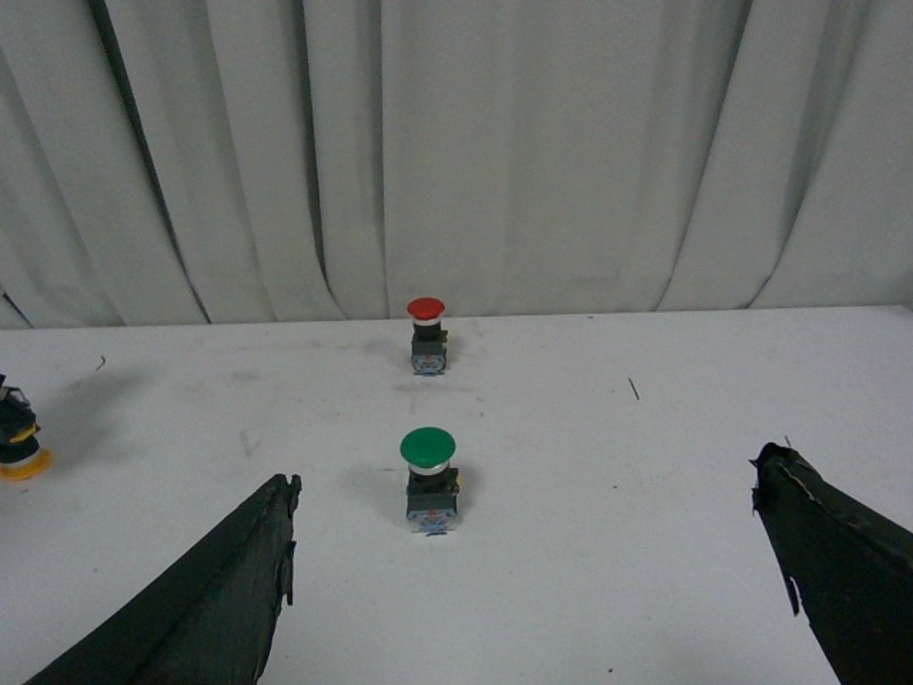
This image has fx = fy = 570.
(1) Would a move to the left bring the gripper in line with the green button?
Solution: Yes
(2) Compute the distance along the gripper's forward axis from the finger tips to the green button. [mm] Leave out the unit.
Solution: 225
